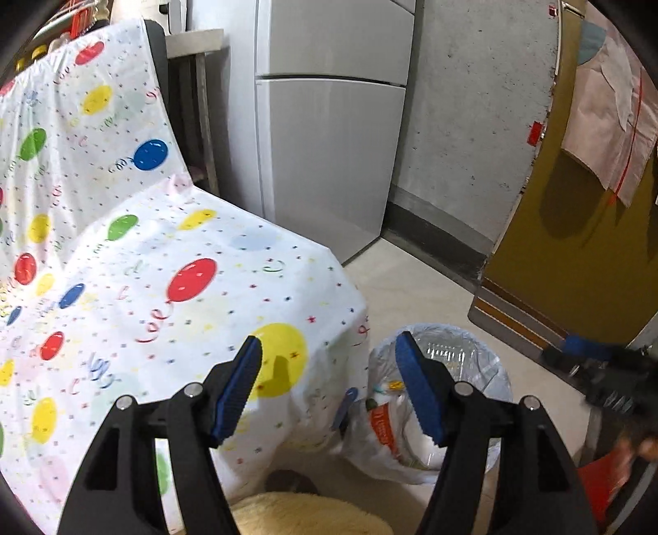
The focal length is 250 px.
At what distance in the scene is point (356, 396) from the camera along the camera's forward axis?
0.250 metres

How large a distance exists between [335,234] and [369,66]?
0.487 meters

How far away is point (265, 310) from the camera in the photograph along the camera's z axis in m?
0.168

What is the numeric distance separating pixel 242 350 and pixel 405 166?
36.96 inches

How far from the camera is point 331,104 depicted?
44.6 centimetres

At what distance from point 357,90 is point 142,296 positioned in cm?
58.5

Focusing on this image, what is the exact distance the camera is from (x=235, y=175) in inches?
21.67

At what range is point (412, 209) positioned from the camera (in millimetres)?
943

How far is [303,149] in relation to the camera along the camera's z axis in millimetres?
471

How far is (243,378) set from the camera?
0.288 feet

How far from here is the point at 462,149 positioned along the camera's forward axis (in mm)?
678

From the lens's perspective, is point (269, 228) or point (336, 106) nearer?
point (269, 228)

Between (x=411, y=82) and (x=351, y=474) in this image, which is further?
(x=411, y=82)

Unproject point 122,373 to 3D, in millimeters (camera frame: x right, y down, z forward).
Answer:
(-146, 68, 125)

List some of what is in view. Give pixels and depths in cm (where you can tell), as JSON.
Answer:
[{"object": "clear plastic container", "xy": [448, 350]}, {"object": "lined trash bin", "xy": [493, 366], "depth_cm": 35.7}]

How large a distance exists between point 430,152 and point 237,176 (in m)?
0.641

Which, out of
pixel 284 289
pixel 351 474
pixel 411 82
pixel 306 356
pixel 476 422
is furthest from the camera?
pixel 411 82

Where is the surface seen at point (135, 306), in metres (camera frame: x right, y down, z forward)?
(-0.163, 0.025, 0.168)
